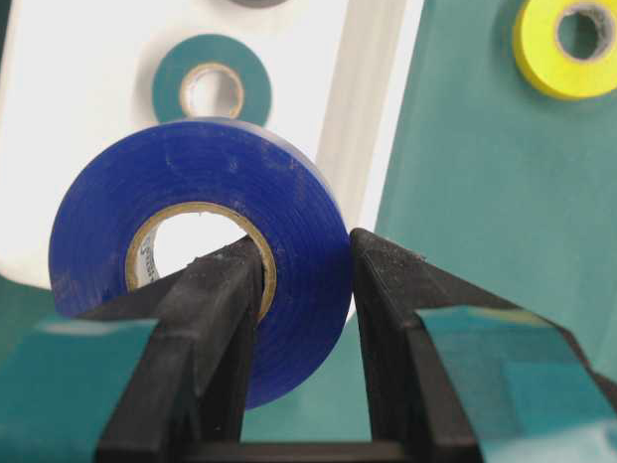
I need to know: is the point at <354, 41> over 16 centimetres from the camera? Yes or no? Yes
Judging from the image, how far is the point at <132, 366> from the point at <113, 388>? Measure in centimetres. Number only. 0.6
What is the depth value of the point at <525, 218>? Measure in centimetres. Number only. 40.0
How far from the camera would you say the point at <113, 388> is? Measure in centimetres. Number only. 7.6
